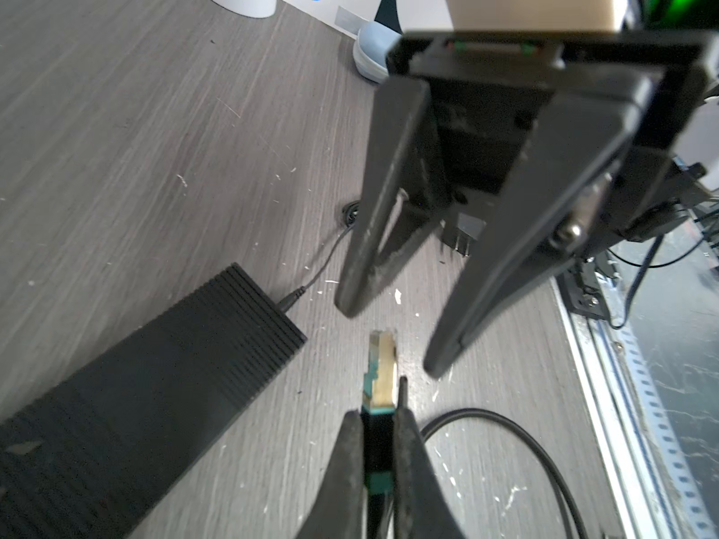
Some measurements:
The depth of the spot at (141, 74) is 26.5 cm.
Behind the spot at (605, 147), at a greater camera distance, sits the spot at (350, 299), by 3.2 cm.
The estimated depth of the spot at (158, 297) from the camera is 19.6 cm.
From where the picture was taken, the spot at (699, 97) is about 7.5 cm away.
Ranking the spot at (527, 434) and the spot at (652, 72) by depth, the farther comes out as the spot at (527, 434).
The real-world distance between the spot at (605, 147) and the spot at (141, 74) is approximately 34.1 cm.
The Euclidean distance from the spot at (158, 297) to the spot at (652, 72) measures 24.8 cm.
